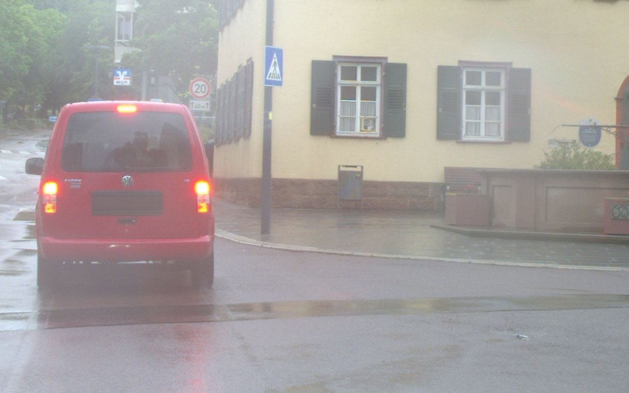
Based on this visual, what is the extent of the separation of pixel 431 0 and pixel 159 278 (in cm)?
2032

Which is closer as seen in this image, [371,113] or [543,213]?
[543,213]

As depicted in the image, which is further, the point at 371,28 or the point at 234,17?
the point at 234,17

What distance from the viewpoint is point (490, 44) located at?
35.1 m

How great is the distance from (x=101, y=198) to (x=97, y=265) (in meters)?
1.03

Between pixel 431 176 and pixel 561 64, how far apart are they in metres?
3.67

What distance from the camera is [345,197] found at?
3472 cm

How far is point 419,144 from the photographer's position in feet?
115

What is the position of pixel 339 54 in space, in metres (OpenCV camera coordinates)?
(0.52, -2.93, 34.80)

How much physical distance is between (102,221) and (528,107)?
68.4 feet

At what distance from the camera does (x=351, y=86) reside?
114ft

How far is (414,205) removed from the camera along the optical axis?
114ft

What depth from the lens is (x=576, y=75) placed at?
3539 centimetres

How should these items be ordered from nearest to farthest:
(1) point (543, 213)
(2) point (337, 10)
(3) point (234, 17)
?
(1) point (543, 213) < (2) point (337, 10) < (3) point (234, 17)

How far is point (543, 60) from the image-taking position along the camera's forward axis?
3529cm

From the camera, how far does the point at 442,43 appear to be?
35038 millimetres

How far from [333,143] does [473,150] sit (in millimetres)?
2965

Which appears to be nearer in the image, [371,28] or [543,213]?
[543,213]

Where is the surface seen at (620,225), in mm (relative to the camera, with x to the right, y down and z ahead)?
(4359, 412, 23849)

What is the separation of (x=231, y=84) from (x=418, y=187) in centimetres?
1242

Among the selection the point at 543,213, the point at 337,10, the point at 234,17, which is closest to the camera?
the point at 543,213

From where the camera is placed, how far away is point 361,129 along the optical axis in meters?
34.9

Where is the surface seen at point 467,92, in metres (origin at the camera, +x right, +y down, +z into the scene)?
(3.22, -2.17, 35.11)
